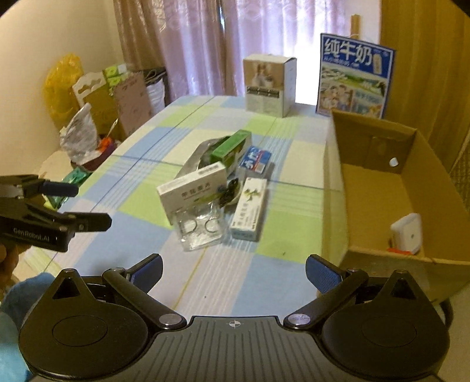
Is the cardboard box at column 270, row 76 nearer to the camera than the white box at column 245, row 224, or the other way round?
the white box
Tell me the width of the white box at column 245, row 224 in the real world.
45 millimeters
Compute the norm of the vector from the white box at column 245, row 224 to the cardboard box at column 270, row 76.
466 millimeters
